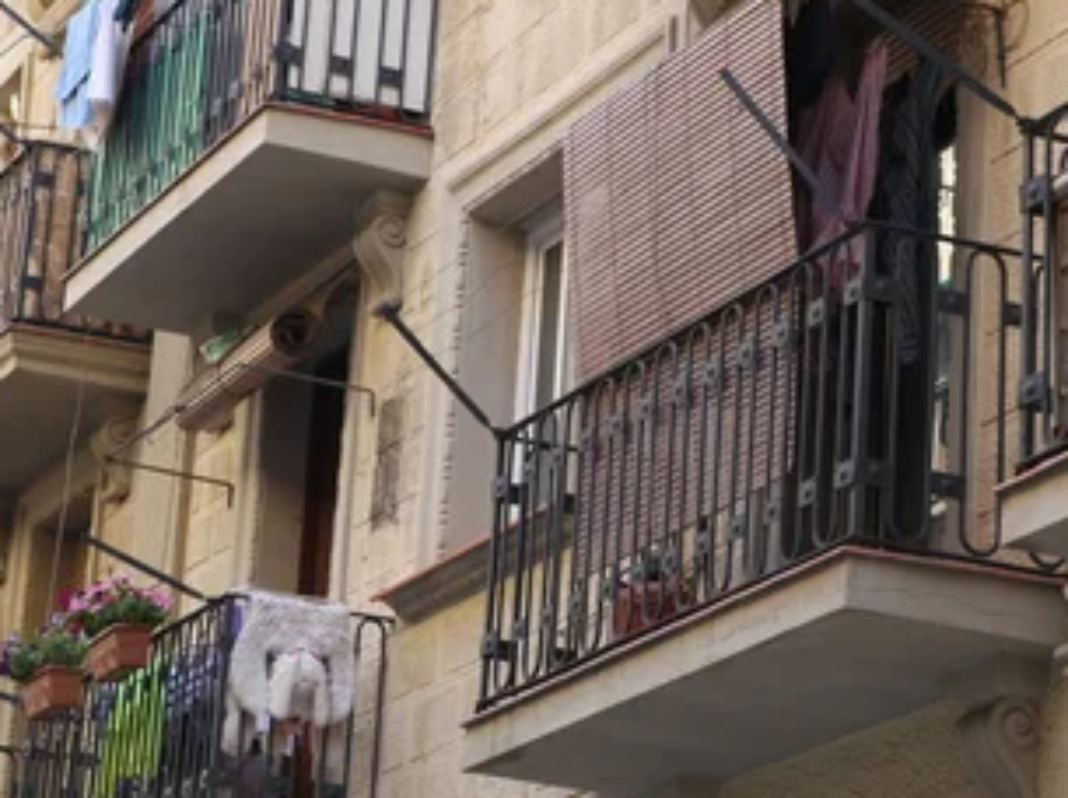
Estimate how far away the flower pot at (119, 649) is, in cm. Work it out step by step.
Edges: (87, 652), (149, 652)
Physical span ≈ 27.7 cm
Span in pixels = 149 − 87 = 62 px
Focal length ≈ 3840 px
Distance from the camera = focal length × physical span / span in pixels = 3840 × 27.7 / 62 = 1715.6 cm
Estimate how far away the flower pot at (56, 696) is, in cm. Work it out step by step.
Edges: (20, 690), (84, 690)
Physical span ≈ 29.2 cm
Span in pixels = 84 − 20 = 64 px
Distance from the camera = focal length × physical span / span in pixels = 3840 × 29.2 / 64 = 1752.0 cm
